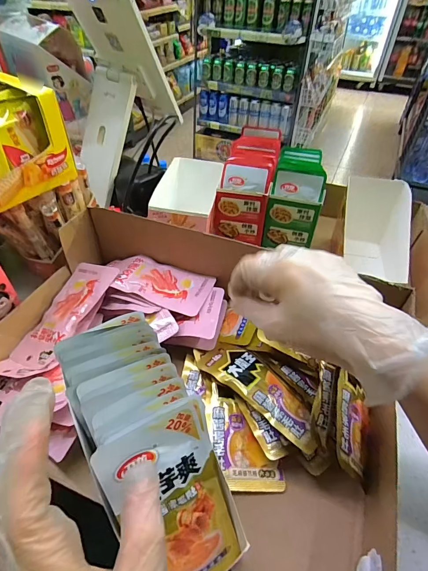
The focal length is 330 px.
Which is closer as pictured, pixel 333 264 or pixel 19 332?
pixel 333 264

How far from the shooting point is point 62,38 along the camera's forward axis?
506mm

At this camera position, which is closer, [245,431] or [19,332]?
[245,431]

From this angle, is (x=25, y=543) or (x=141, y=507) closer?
(x=25, y=543)

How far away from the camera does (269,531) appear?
0.942ft

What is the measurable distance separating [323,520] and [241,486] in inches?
3.00

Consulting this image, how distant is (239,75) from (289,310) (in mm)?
2008

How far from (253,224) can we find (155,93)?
0.881 feet

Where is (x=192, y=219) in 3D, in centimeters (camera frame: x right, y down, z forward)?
(-2.8, -8.5, 42.9)

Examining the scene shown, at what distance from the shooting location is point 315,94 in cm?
173.3

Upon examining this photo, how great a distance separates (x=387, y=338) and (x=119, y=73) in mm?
523

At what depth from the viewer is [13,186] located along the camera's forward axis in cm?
34.3

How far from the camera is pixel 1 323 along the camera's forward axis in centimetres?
37.3

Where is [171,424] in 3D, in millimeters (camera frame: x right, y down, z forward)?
(-28, 90, 216)

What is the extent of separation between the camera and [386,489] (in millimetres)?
276

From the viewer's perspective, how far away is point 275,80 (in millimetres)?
1775

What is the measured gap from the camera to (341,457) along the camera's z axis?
0.280 metres

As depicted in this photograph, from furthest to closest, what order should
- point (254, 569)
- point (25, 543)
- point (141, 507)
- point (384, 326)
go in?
point (254, 569) → point (384, 326) → point (141, 507) → point (25, 543)

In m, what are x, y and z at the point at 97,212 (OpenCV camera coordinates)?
(-0.154, -0.096, 0.436)

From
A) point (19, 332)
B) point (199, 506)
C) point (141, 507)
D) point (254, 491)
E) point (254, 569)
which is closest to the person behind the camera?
point (141, 507)

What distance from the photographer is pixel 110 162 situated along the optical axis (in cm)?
53.6

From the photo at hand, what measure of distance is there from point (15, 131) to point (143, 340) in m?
0.263

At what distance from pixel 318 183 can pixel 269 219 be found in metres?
0.078
